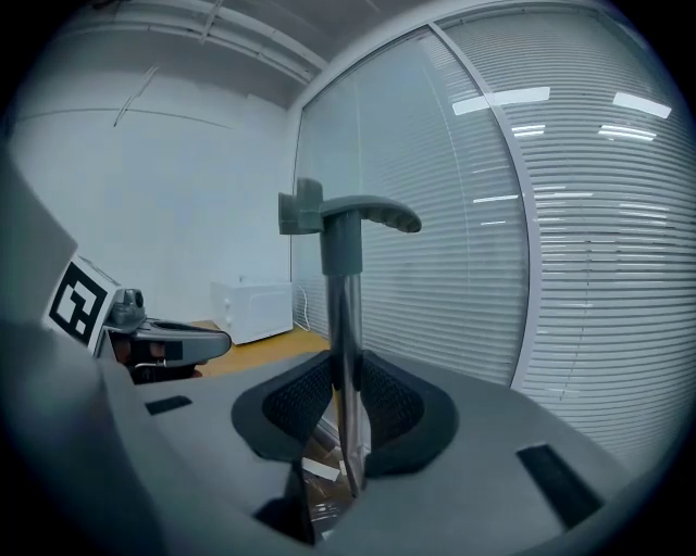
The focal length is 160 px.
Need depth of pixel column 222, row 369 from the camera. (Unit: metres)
0.374m
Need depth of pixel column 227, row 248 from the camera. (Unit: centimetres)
84.0cm
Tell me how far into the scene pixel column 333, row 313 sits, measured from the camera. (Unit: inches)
3.7in
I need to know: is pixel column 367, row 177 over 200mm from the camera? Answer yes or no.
yes
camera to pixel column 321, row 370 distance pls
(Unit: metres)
0.086m
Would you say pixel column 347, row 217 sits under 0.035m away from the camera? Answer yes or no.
no
